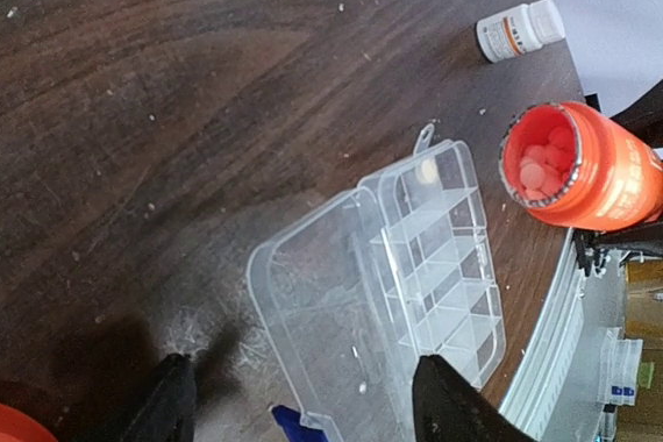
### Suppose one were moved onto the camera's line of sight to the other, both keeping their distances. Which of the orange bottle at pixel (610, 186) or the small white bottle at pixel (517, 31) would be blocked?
the small white bottle

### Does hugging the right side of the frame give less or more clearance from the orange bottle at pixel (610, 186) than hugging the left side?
less

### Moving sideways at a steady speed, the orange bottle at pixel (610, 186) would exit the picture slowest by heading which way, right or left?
left

